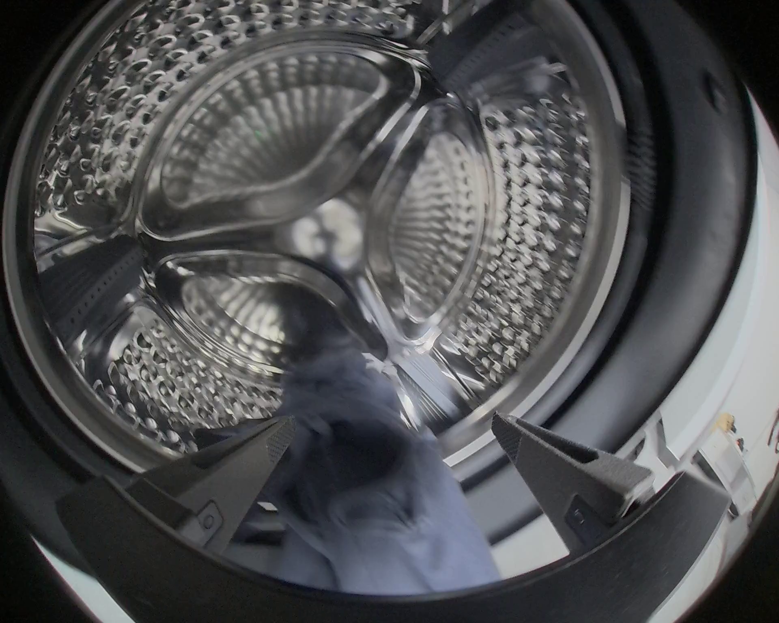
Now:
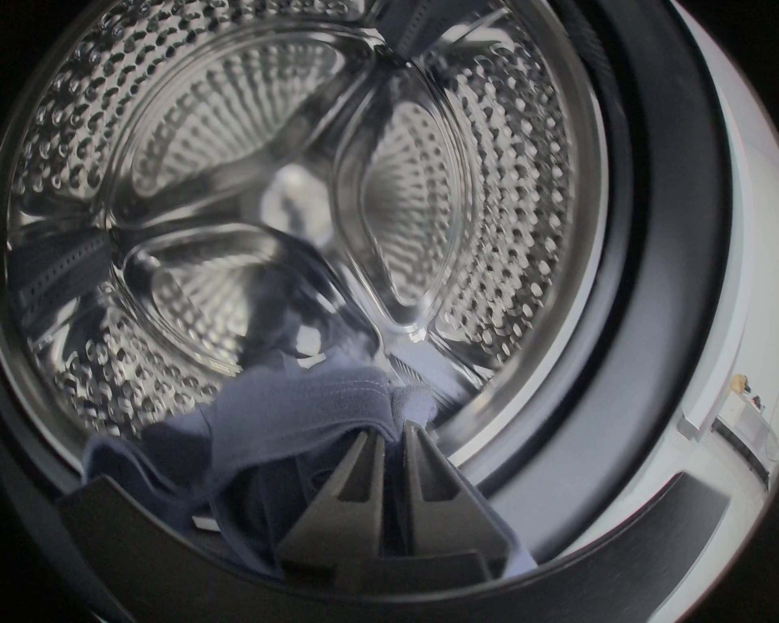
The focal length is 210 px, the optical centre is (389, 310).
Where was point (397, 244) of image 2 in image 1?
[414, 264]
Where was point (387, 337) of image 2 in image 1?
[395, 347]
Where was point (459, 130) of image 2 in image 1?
[491, 164]
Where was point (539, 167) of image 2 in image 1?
[558, 220]
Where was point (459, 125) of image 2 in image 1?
[492, 159]
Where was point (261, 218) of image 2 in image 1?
[294, 248]
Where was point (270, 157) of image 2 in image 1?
[309, 190]
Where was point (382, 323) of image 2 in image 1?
[392, 335]
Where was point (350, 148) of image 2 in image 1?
[383, 182]
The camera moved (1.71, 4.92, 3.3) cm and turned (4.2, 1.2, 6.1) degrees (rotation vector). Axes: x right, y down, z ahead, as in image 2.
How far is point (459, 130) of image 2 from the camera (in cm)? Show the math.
In image 1: (491, 164)
Lens distortion: too large to triangulate
Estimated depth ≈ 23.7 cm
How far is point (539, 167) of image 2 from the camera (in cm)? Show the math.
In image 1: (558, 220)
Lens distortion: too large to triangulate
Estimated depth ≈ 18.0 cm
